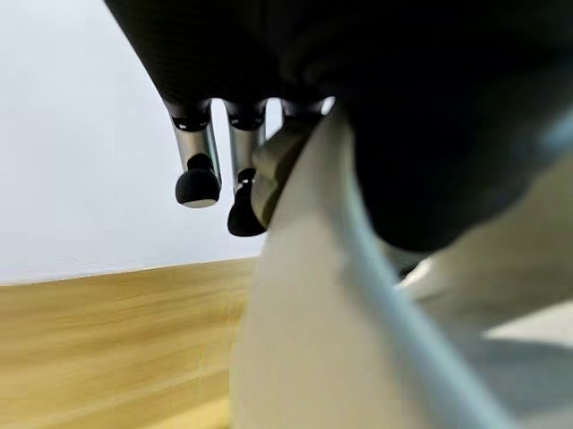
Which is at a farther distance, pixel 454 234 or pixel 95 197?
pixel 95 197

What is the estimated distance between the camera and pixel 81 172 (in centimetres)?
17.0

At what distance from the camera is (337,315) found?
0.062m

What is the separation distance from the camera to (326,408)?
6.9 cm

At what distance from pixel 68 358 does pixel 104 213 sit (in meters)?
0.081

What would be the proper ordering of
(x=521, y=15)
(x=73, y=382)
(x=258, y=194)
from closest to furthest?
(x=521, y=15) < (x=258, y=194) < (x=73, y=382)

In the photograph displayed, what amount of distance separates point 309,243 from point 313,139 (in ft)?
0.089

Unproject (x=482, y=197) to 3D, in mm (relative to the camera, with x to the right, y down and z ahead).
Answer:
(41, -7, 61)

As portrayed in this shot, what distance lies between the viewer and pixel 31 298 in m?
0.140

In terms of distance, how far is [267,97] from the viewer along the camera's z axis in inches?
3.19

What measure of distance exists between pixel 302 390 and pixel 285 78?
78 mm

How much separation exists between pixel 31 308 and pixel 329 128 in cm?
16.8

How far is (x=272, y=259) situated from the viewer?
8.4 centimetres

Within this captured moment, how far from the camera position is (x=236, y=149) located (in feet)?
0.404

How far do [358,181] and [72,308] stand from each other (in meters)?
0.162

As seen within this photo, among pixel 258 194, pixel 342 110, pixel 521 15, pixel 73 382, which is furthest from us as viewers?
pixel 73 382

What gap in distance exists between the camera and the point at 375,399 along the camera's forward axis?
0.060 meters

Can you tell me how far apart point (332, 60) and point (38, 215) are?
0.179 m

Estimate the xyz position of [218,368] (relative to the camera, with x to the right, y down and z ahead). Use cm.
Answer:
(-4.4, 8.2, 16.7)

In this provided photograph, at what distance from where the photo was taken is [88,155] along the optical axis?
175 mm

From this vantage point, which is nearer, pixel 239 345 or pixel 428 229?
pixel 428 229

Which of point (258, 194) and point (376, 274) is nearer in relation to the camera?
point (376, 274)

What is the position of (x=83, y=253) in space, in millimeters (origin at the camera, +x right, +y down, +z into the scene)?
(-117, 12, 158)
